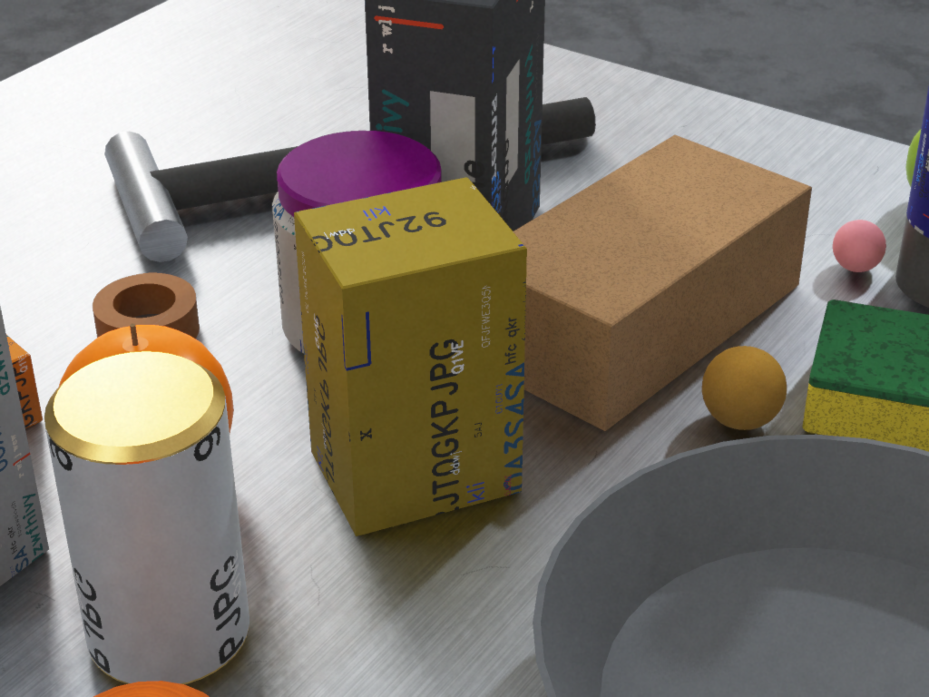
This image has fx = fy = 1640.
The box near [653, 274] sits 30.8 inches from the camera.
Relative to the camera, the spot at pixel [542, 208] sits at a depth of 37.6 inches.
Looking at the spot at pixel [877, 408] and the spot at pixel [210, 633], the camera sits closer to the spot at pixel [210, 633].
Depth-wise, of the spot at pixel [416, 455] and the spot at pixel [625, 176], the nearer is the spot at pixel [416, 455].
